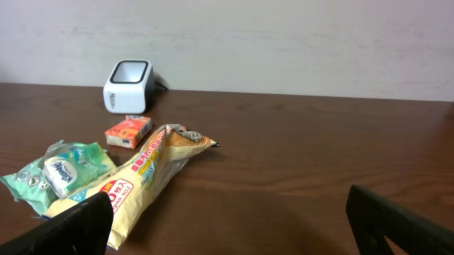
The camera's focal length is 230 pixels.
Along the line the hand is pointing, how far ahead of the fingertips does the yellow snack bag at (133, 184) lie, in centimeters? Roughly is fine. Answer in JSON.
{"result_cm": 12}

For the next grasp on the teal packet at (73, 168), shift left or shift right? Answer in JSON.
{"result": "left"}

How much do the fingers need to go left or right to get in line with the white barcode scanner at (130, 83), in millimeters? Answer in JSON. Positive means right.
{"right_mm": -200}

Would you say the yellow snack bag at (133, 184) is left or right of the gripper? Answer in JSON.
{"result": "left"}

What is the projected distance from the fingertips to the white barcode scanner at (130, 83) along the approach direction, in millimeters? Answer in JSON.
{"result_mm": 398}

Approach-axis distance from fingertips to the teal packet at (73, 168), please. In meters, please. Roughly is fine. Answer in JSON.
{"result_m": 0.16}

